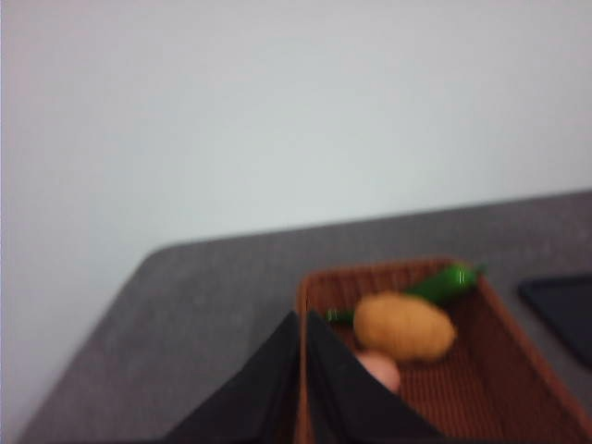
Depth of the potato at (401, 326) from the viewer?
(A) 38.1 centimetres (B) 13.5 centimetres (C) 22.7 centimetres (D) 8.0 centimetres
(A) 38.1 centimetres
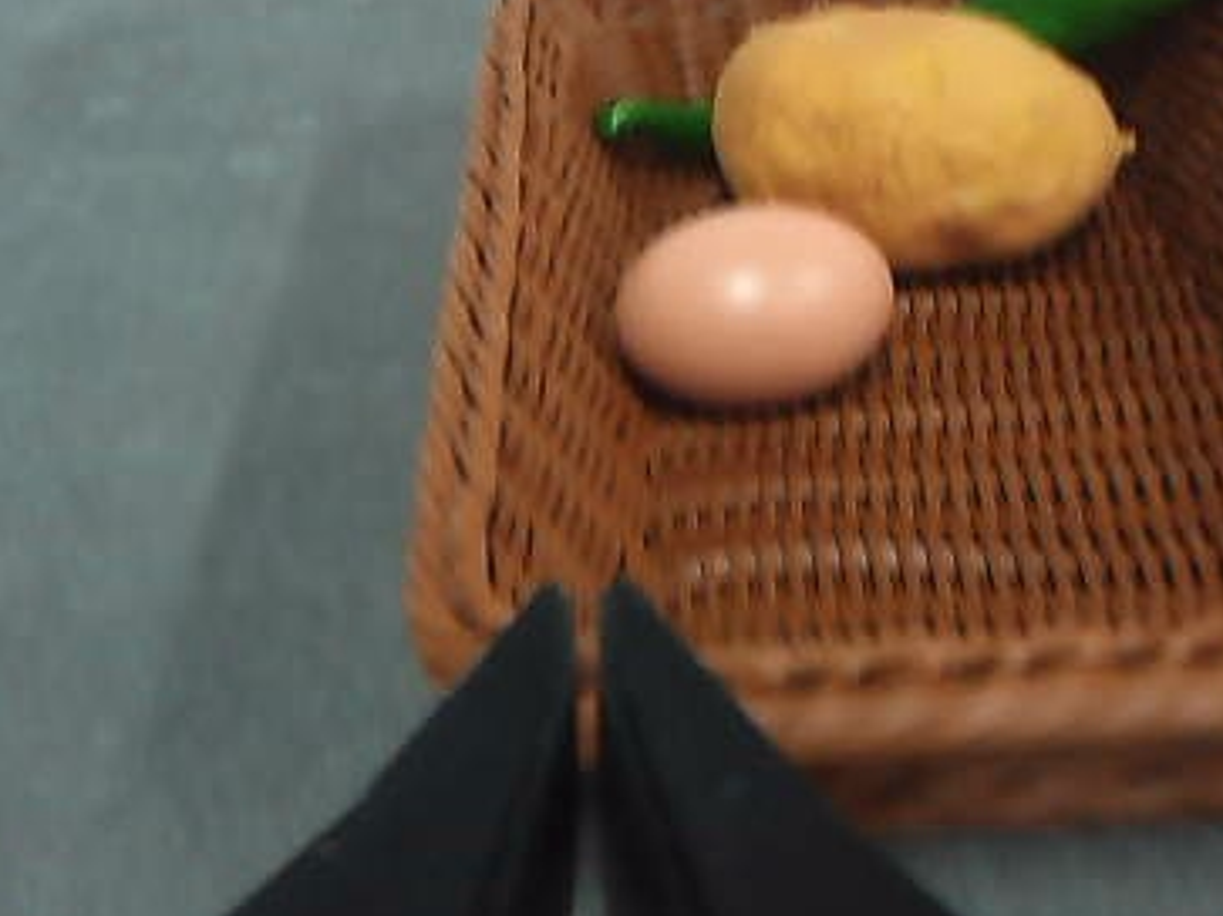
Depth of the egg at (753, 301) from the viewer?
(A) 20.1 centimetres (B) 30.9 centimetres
(B) 30.9 centimetres
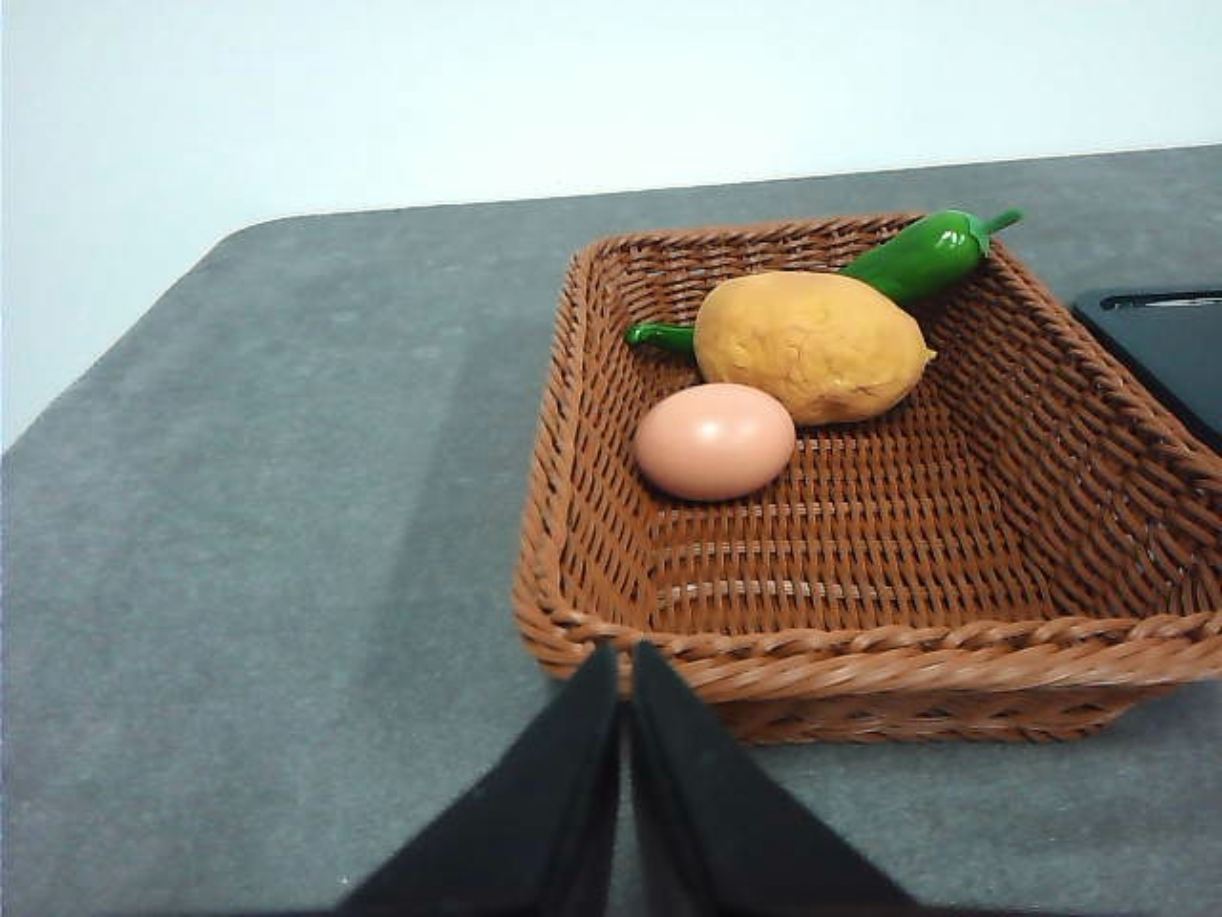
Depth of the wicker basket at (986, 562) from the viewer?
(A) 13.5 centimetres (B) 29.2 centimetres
(B) 29.2 centimetres
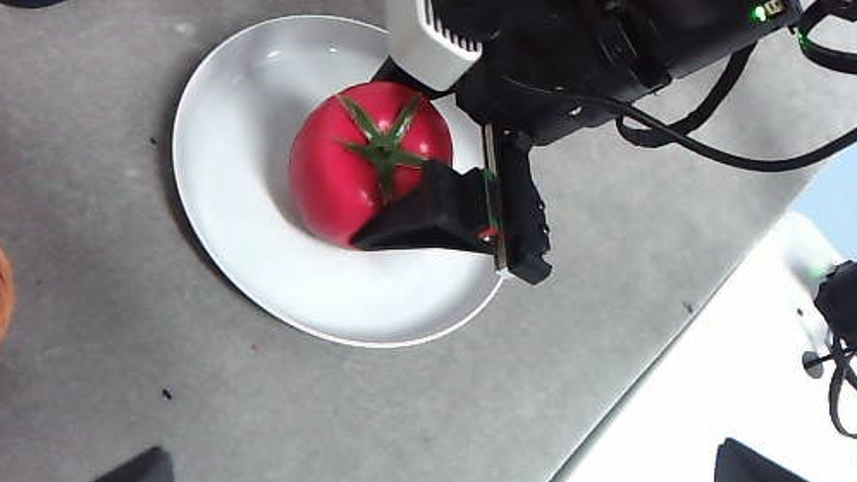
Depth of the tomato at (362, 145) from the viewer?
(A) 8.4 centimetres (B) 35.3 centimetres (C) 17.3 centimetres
(B) 35.3 centimetres
